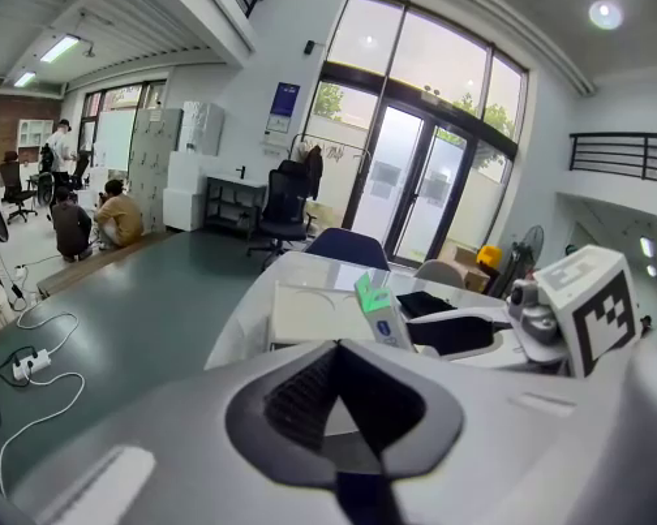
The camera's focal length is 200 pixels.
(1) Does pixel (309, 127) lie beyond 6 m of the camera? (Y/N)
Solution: N
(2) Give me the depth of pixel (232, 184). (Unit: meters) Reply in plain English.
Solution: 2.16 m.
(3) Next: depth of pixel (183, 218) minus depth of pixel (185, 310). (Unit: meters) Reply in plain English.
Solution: Something like 0.95 m.
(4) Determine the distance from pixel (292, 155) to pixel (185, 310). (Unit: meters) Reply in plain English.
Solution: Straight line: 1.96 m.
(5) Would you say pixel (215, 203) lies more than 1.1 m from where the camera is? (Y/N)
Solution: Y
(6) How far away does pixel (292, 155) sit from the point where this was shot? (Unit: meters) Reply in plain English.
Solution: Close to 2.13 m.
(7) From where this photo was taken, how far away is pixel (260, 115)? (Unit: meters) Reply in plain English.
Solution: I'd say 2.07 m.
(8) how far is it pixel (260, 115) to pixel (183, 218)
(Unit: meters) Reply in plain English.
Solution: Straight line: 1.67 m.
